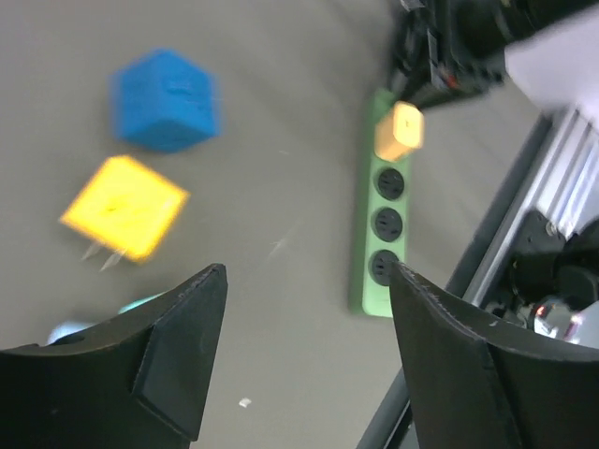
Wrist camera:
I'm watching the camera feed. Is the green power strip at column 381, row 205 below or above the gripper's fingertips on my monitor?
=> Above.
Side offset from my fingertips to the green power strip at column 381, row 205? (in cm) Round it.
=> Right: 8 centimetres.
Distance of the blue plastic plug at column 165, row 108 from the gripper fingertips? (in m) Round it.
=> Roughly 0.19 metres.
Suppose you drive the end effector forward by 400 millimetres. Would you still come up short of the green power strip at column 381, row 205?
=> No.
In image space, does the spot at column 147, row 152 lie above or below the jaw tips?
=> Above.
